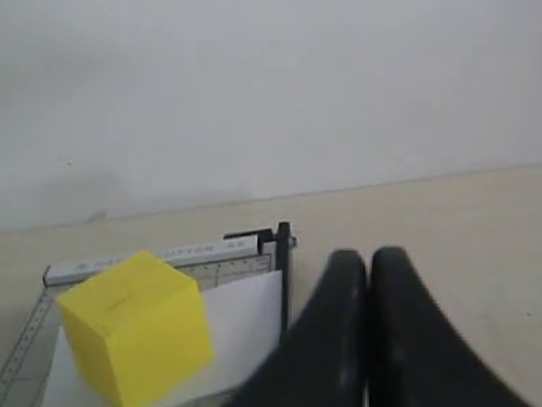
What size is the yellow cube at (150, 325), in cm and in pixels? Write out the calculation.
True size ≈ 8.7 cm
Endpoints: (76, 366), (201, 298)
Size in the image = √((201 - 76)² + (366 - 298)²) = 142 px
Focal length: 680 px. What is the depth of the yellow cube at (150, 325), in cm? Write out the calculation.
Depth = focal length × true size / size in the image = 680 × 8.7 / 142 = 41.7 cm
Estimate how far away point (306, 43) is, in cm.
62.4
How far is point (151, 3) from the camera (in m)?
0.598
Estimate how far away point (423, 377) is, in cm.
7.7
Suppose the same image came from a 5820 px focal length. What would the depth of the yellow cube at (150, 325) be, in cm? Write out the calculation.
Depth = focal length × true size / size in the image = 5820 × 8.7 / 142 = 356.6 cm
